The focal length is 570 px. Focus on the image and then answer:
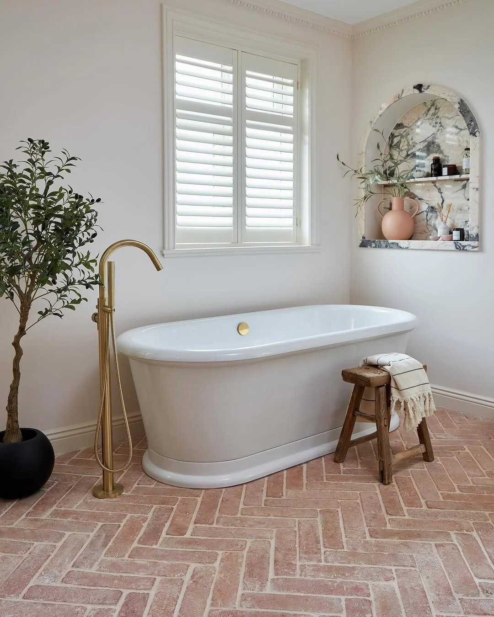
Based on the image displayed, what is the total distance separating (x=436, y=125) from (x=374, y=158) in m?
0.53

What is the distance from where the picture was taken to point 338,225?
15.1ft

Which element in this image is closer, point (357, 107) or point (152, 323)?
point (152, 323)

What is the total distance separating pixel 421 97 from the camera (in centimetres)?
419

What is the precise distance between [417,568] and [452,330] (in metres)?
2.20

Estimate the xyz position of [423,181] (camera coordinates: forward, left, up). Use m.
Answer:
(4.24, -1.31, 0.94)

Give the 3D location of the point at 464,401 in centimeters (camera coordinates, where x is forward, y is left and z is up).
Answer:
(398, -151, -64)

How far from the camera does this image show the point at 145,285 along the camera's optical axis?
3.55 m

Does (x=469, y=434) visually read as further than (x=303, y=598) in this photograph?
Yes

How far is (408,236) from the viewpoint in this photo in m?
4.36

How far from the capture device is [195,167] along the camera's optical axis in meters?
3.74

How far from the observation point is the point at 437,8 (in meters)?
3.92

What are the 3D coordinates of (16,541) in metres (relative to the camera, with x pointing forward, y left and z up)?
(2.35, 0.95, -0.96)

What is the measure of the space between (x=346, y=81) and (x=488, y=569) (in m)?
3.68

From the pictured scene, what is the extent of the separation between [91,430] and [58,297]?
86cm

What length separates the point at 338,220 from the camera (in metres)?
4.59

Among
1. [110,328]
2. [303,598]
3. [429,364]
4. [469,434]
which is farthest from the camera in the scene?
[429,364]

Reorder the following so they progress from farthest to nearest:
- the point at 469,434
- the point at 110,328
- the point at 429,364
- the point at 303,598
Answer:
the point at 429,364 → the point at 469,434 → the point at 110,328 → the point at 303,598

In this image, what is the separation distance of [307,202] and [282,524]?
2598 mm

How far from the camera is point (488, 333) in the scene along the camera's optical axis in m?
3.82

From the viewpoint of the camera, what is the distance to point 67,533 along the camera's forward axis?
7.91 feet

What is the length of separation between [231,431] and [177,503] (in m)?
0.42

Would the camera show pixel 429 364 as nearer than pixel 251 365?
No
